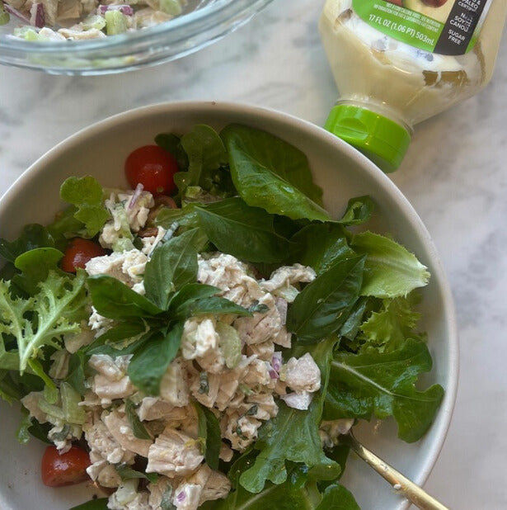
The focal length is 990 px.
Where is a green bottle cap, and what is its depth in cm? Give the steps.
Location: (370, 134)
Endpoints: (330, 110), (404, 154)
Size in the image = √((404 - 330)² + (154 - 110)²) = 86 px
True size ≈ 3.9 cm
Depth = focal length · true size / size in the image = 990 · 3.9 / 86 = 44.9 cm
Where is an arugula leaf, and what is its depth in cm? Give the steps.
Location: (293, 437)
Endpoints: (259, 492), (335, 338)
Size in the image = √((335 - 259)² + (492 - 338)²) = 172 px
True size ≈ 7.4 cm
Depth = focal length · true size / size in the image = 990 · 7.4 / 172 = 42.6 cm
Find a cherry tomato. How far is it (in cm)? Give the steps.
Location: (152, 169)
Endpoints: (128, 156), (175, 186)
Size in the image = √((175 - 128)² + (186 - 156)²) = 56 px
True size ≈ 2.5 cm
Depth = focal length · true size / size in the image = 990 · 2.5 / 56 = 44.2 cm
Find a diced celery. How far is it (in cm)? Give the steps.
Location: (229, 344)
Endpoints: (223, 323), (235, 366)
Size in the image = √((235 - 223)² + (366 - 323)²) = 45 px
True size ≈ 1.9 cm
Depth = focal length · true size / size in the image = 990 · 1.9 / 45 = 41.8 cm
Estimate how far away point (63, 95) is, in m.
0.475
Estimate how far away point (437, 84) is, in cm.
44.9
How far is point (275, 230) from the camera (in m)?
0.450
